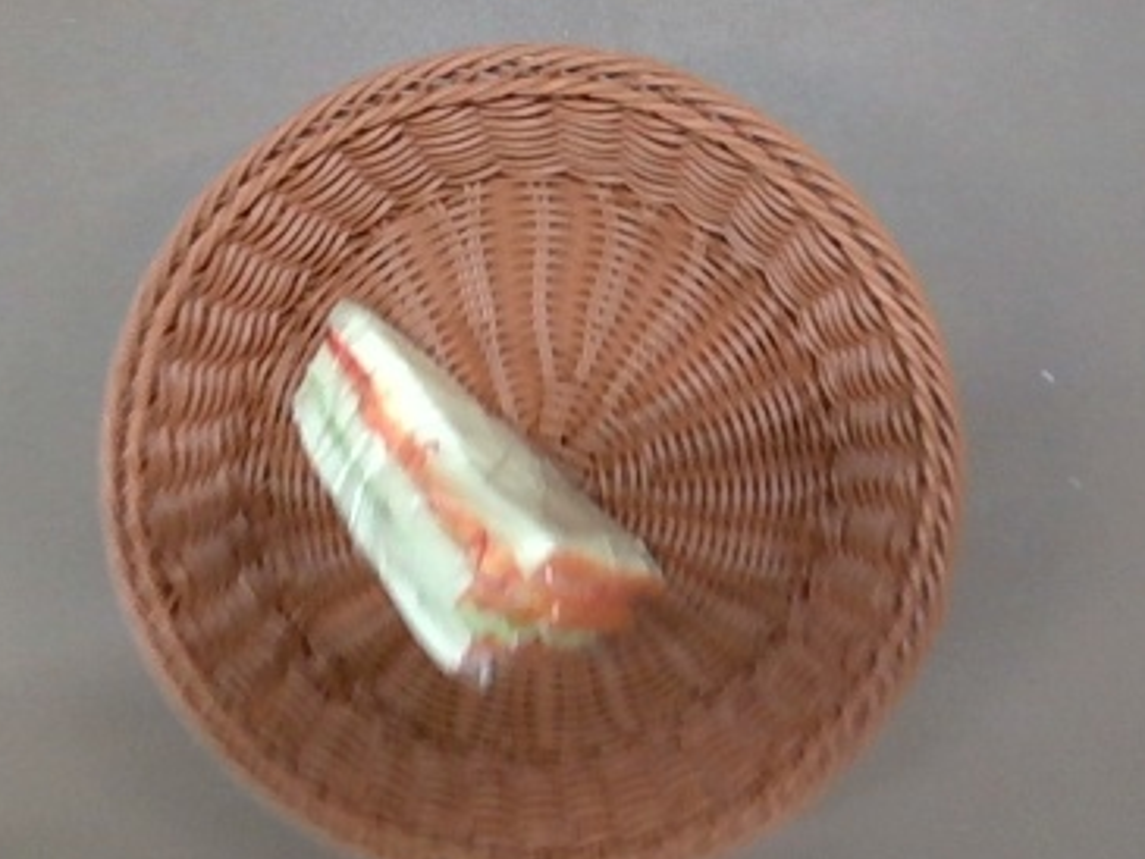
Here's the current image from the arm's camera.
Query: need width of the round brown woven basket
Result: 0.289m.
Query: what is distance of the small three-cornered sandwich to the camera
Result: 0.356m.
